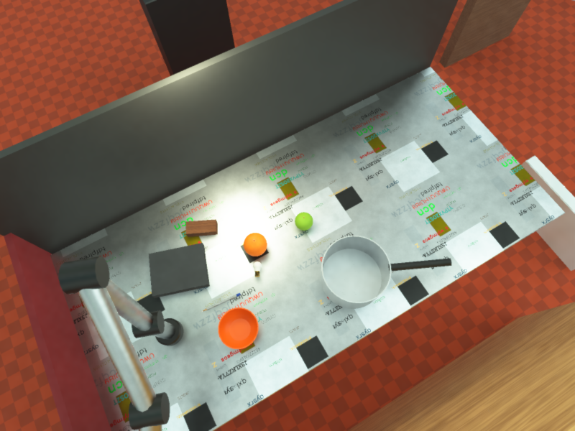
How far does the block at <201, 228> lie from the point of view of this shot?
1.29 m
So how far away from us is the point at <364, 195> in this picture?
1.36 m
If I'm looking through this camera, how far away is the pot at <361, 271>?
1.25 m
